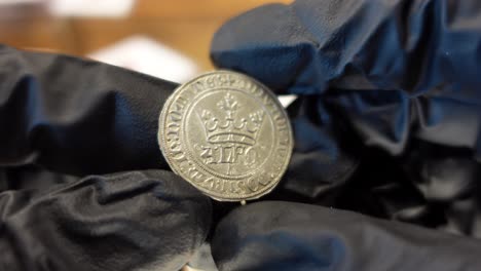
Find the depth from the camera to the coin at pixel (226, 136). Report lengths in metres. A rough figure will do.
About 0.12 metres
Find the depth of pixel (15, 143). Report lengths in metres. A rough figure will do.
About 0.11 metres
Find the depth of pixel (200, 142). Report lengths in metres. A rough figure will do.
About 0.12 metres
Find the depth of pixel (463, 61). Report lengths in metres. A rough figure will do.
About 0.11 metres
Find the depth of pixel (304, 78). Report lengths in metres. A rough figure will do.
About 0.12 metres
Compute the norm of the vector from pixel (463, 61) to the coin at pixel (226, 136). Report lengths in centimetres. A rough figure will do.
About 4 centimetres
